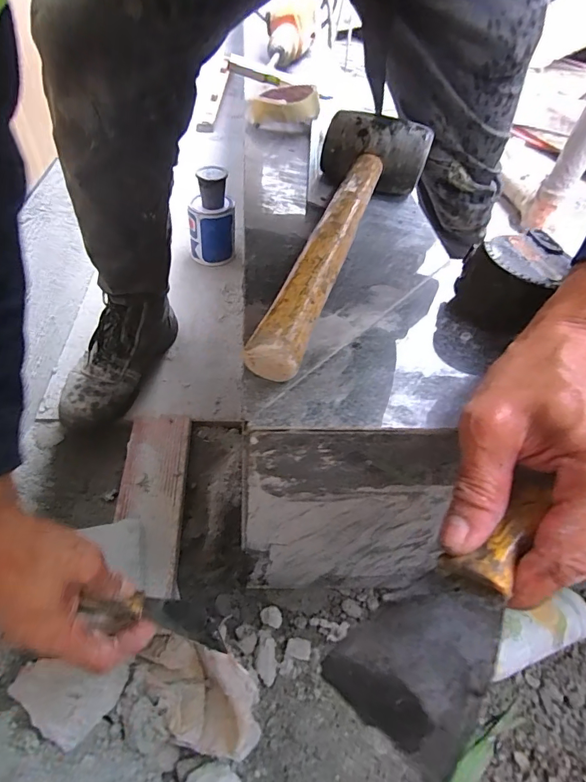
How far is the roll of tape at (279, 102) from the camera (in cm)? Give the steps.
Opposite edges: (248, 106), (319, 104)
Actual size ≈ 9.4 cm
Size in the image = √((319 − 248)² + (106 − 104)²) = 71 px
Focal length ≈ 410 px
Distance = focal length × actual size / size in the image = 410 × 9.4 / 71 = 54.3 cm
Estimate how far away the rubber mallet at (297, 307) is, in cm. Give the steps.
Opposite edges: (388, 116), (287, 381)
Actual size ≈ 22.2 cm
Size in the image = √((388 − 287)² + (381 − 116)²) = 284 px
Distance = focal length × actual size / size in the image = 410 × 22.2 / 284 = 32.0 cm
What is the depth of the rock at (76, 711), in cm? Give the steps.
Opposite edges: (7, 689), (123, 689)
Actual size ≈ 11.4 cm
Size in the image = 123 − 7 = 116 px
Distance = focal length × actual size / size in the image = 410 × 11.4 / 116 = 40.3 cm
